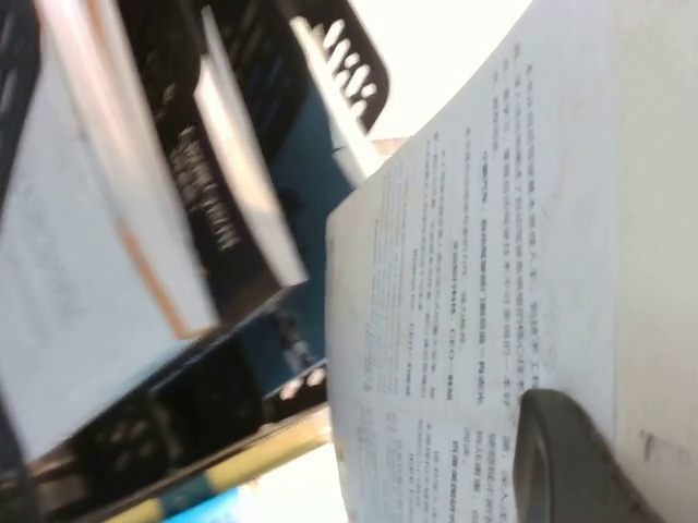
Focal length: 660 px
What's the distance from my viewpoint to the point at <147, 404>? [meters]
About 0.432 m from the camera.
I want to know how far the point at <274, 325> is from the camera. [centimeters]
Around 45.7 cm.
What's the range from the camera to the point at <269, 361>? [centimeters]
About 46.7 cm from the camera.
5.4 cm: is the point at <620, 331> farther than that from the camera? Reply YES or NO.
YES
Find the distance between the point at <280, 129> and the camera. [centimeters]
Close to 41.8 cm.
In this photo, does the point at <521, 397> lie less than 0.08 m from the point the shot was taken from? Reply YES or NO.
NO
